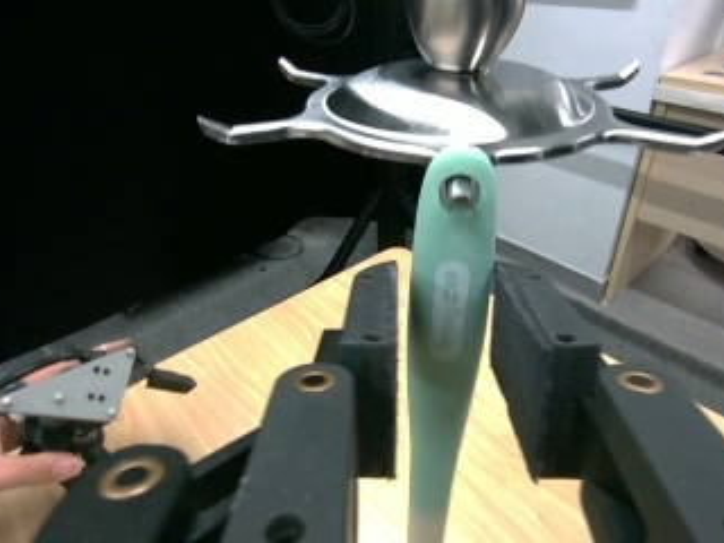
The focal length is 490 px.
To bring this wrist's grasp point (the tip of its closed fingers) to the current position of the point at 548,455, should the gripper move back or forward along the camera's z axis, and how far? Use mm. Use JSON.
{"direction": "back", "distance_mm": 33}

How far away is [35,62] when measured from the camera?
1.203m

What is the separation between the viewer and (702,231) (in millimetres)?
1312

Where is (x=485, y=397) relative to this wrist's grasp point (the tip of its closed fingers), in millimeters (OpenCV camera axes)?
(122, 136, 438)

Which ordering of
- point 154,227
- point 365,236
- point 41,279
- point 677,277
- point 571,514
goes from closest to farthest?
point 571,514 → point 41,279 → point 154,227 → point 677,277 → point 365,236

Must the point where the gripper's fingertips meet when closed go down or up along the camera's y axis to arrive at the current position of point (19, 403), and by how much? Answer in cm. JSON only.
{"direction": "down", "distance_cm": 8.2}

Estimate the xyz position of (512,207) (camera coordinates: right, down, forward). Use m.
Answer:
(0.553, -0.237, 1.764)

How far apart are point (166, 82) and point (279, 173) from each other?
1.640 feet

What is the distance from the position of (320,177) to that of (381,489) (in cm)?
163.1

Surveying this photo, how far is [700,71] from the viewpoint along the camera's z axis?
4.028ft

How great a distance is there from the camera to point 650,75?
4.036 ft

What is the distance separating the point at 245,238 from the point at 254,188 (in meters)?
0.189

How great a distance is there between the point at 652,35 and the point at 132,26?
4.371 ft

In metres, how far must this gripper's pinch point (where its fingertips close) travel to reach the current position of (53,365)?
0.371

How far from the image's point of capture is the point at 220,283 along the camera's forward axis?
1836 mm

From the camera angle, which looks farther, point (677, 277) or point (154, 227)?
point (677, 277)

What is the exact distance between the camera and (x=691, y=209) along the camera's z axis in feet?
4.312

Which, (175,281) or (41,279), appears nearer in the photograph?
(41,279)

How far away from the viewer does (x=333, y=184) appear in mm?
2041

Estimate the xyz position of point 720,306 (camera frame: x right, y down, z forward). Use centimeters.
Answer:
(121.7, 11.9, 156.2)

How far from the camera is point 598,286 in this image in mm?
1609

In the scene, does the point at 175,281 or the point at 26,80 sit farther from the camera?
the point at 175,281

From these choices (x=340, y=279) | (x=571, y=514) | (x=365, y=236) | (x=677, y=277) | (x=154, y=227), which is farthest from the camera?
(x=365, y=236)

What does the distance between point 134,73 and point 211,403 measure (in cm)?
112.3

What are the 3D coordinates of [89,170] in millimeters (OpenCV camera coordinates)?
(-729, -271, 1383)

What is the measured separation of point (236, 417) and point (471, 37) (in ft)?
1.671

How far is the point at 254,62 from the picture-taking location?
1.569 m
